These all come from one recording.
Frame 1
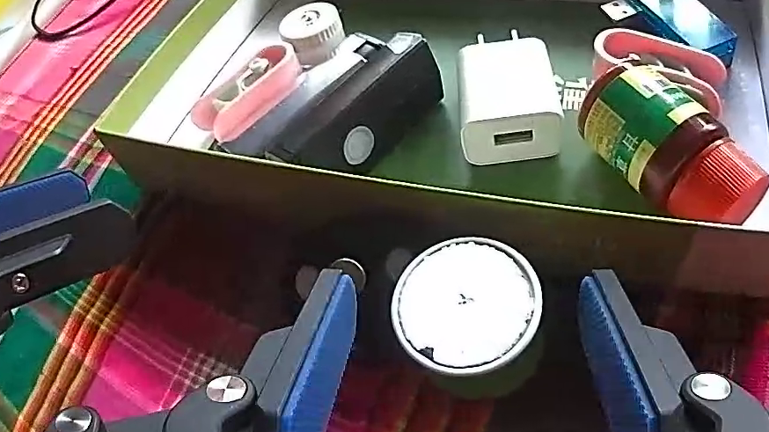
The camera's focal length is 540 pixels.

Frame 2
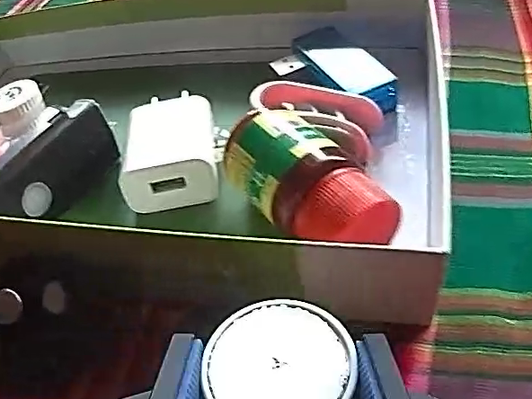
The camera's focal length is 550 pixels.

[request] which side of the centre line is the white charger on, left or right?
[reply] left
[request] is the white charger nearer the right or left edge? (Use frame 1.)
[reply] right
